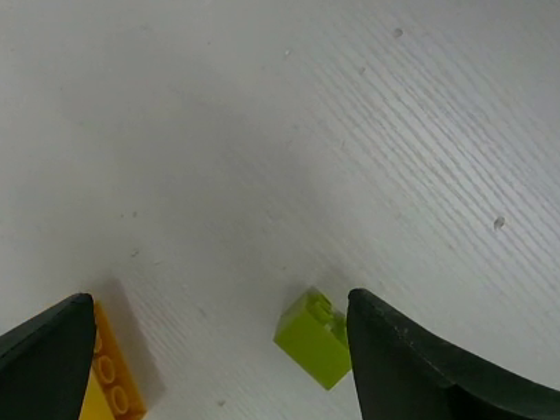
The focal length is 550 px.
measured depth of the green lego at (311, 332) (m): 0.22
measured depth of the yellow lego at (113, 411) (m): 0.25
the green lego at (311, 332) left/right from fingers (m; positive means right): 0.04
